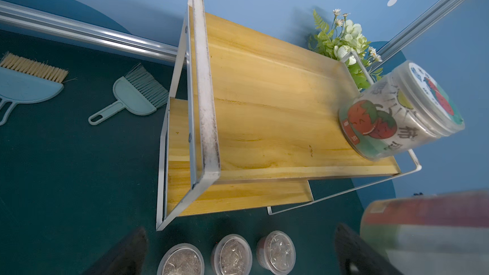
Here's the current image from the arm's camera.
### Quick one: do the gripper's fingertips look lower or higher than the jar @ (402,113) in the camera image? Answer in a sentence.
In the camera image, the gripper's fingertips appear lower than the jar @ (402,113).

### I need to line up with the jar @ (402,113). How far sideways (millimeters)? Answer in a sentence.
Lining my fingers up with the jar @ (402,113) takes a sideways move of 166mm right.

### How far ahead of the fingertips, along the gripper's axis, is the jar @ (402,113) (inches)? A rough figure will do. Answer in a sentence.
Looking down the gripper's axis, the fingertips are behind the jar @ (402,113) by 4in.

